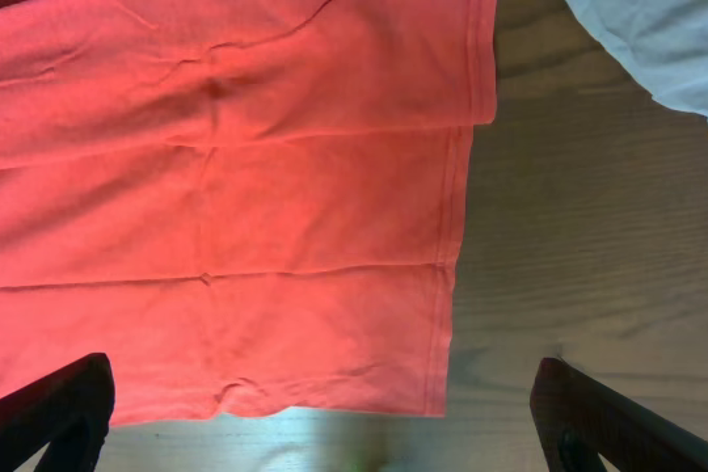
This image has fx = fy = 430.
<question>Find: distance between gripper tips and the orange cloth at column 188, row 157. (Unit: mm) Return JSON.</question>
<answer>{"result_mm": 188}</answer>
